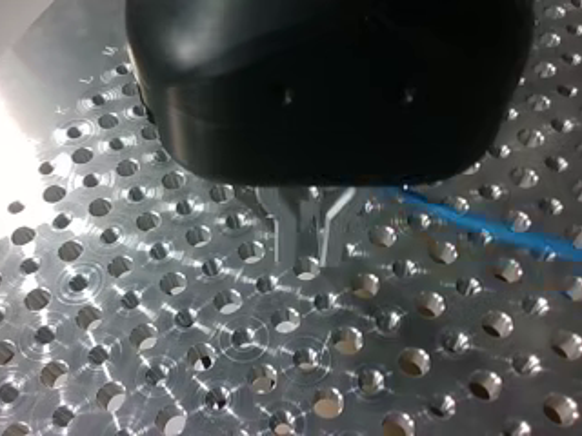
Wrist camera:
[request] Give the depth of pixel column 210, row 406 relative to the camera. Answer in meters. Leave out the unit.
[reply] 0.158
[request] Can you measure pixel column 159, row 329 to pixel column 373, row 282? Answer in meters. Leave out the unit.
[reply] 0.070
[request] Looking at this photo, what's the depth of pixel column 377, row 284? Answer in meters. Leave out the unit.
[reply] 0.179
